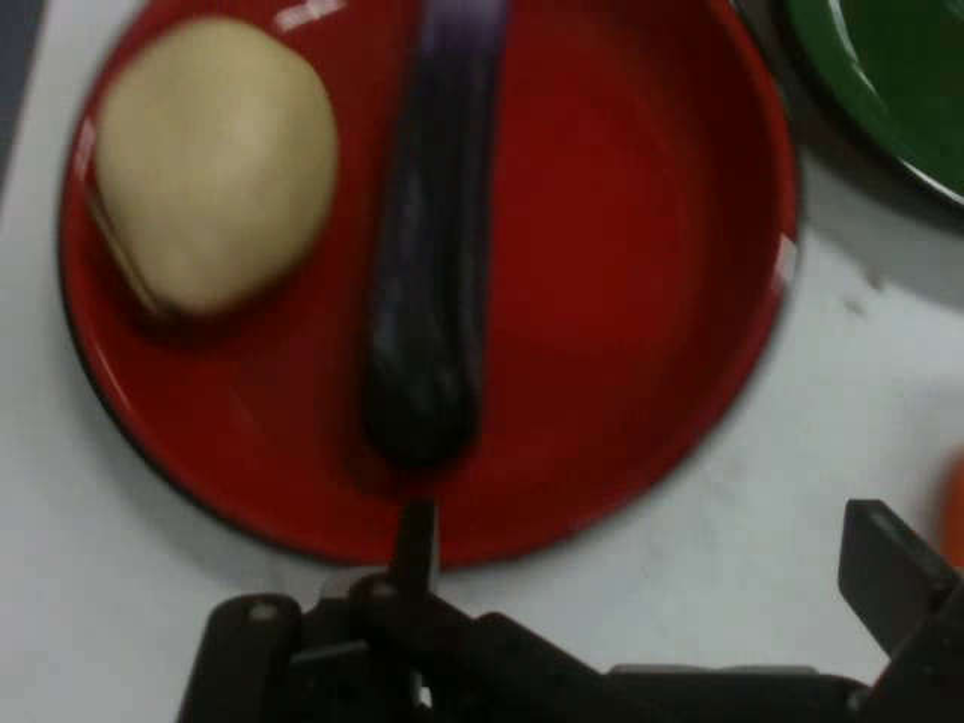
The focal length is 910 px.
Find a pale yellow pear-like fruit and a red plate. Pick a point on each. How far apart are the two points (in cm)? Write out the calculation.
Pale yellow pear-like fruit: at (216, 151), depth ≈ 28.0 cm
Red plate: at (648, 172), depth ≈ 32.9 cm
Offset in the image plane ≈ 14.1 cm
Depth offset = 32.9 - 28.0 = 4.9 cm
Straight-line distance = √(offset in the image plane² + depth offset²) = √(14.1² + 4.9²) = 14.9 cm
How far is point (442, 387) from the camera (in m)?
0.286
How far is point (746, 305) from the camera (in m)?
0.293
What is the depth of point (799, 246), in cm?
32.0
